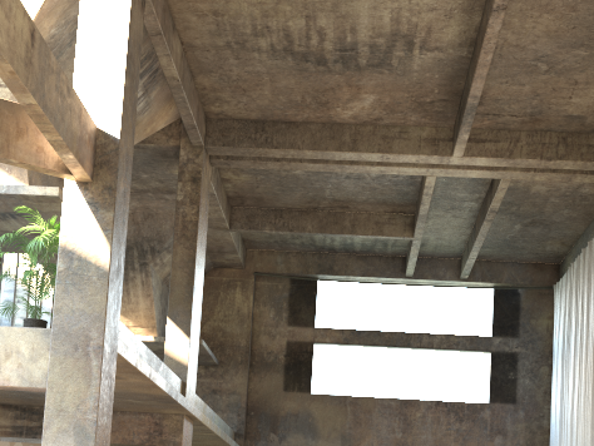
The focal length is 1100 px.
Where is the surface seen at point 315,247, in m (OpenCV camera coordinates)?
(0.47, 0.65, 29.11)

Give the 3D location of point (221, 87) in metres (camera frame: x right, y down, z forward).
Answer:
(-1.30, -2.27, 19.53)

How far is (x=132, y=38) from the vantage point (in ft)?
44.5

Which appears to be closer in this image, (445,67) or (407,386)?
(445,67)

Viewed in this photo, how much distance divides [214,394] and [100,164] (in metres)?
16.5

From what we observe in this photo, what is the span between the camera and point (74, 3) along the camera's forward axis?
50.5 ft

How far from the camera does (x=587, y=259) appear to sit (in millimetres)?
24864

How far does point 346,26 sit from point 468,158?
14.7 feet

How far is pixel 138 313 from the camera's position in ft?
87.1

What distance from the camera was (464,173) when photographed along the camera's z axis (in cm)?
2133

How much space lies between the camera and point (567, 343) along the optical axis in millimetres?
26243

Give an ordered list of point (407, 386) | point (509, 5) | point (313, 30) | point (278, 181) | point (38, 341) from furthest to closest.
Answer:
point (407, 386)
point (278, 181)
point (313, 30)
point (509, 5)
point (38, 341)

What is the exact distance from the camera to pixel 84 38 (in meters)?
13.4

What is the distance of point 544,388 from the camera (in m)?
28.6

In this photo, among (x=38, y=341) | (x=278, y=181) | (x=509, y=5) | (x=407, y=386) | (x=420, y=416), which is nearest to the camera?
(x=38, y=341)

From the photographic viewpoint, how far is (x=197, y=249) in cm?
2032

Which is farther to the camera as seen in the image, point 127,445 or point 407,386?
point 407,386

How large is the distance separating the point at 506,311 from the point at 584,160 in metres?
9.51

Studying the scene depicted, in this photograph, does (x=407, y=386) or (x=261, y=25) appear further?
(x=407, y=386)

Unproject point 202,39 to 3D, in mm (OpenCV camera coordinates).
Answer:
(-1471, -2785, 17818)

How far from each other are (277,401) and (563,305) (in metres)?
7.71

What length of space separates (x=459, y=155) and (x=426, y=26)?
3.96 meters

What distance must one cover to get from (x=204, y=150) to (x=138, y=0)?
712 centimetres
